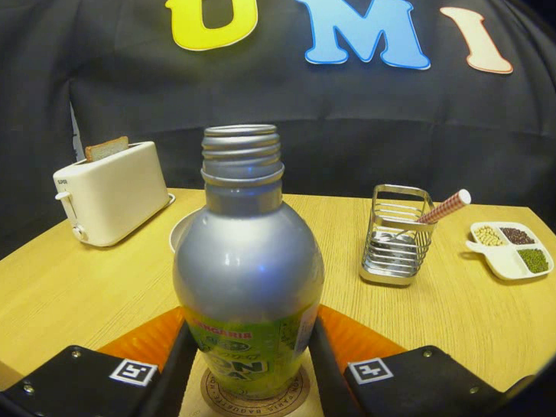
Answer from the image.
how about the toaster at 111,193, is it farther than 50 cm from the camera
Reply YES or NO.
NO.
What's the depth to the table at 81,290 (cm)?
Approximately 27.2 cm.
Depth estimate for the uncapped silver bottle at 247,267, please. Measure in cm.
Approximately 7.8 cm.
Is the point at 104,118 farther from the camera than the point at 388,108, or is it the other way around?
The point at 104,118.
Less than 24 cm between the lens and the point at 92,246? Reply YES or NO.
NO.
